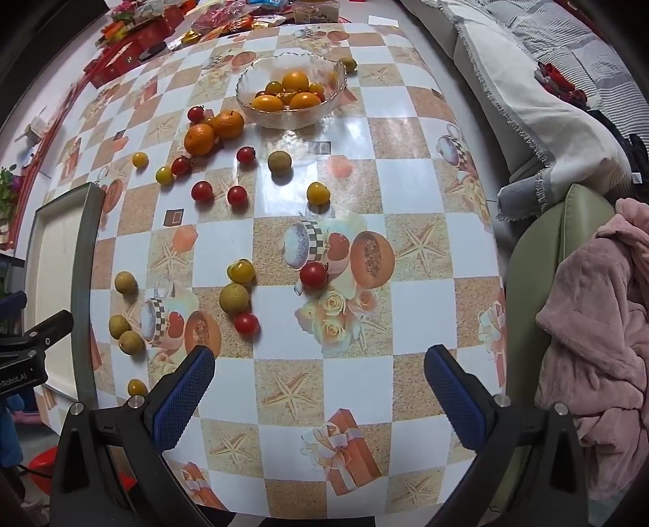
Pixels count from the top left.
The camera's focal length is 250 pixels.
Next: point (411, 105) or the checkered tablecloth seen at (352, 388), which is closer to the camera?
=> checkered tablecloth seen at (352, 388)
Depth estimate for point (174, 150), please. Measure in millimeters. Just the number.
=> 251
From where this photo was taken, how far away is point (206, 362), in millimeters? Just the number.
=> 98
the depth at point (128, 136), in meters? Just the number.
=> 0.261
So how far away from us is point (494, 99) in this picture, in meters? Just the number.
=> 0.552
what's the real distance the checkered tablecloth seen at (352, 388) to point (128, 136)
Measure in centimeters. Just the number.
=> 46.6
